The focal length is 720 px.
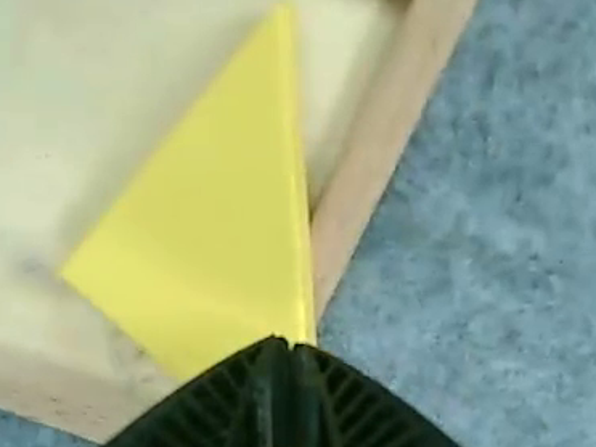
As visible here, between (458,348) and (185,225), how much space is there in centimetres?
6.5

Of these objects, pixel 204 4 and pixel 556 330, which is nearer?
pixel 204 4

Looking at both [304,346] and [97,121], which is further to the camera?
[97,121]

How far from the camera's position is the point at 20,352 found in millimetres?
161

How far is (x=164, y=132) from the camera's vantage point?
0.14 metres

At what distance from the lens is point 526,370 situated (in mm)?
156

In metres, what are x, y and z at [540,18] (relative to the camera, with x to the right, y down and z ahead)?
(0.044, -0.037, 0.129)

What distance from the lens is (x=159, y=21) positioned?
133 mm

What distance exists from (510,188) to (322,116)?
0.131 ft

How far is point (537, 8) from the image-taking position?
128 millimetres

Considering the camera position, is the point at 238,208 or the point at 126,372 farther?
the point at 126,372

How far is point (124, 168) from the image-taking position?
5.67 inches

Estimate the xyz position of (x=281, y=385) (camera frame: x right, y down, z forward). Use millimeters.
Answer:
(-3, 26, 115)

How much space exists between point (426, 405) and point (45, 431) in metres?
0.09

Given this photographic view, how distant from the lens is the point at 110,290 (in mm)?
147

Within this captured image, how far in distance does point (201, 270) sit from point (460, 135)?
0.06 meters

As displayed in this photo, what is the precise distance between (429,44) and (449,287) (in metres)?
0.05

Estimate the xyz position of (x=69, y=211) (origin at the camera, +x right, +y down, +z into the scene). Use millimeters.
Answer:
(-46, -2, 148)

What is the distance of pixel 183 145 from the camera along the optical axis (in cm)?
13.6

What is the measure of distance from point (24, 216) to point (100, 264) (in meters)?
0.02

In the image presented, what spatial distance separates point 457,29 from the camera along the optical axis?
0.12 meters
